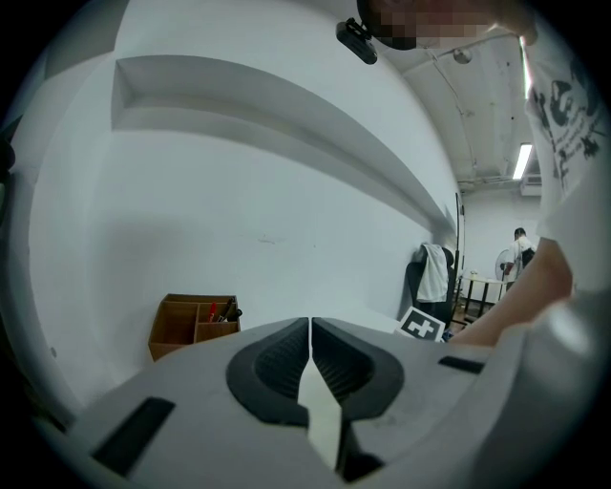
checking depth order, the box located at (191, 323) or the point at (246, 204) nearer the camera? Answer in a sentence. -> The box located at (191, 323) and the point at (246, 204) differ in depth, and the closer of them is the box located at (191, 323).
how far away is the point at (363, 191) from the camera in this shot
In centimeters, please. Answer in a sentence. -> The z-distance from the camera to the point at (363, 191) is 63.9 centimeters.
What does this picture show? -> A fisheye view past a black-tipped gripper shows a brown divided box against a white wall, with a person close by on the right and another person in the background.
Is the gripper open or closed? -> The gripper looks closed, with its tips together.
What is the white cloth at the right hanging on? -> A dark chair
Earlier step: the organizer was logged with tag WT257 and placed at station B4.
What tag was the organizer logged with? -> WT257
Given 34 centimeters, is the point at (381, 117) nearer the camera than that? -> No.
What is the range offset of the point at (412, 285) behind the point at (179, 297) in centimeters? Answer in a sentence. -> From the camera, the point at (412, 285) is more distant than the point at (179, 297) by 58.7 centimeters.
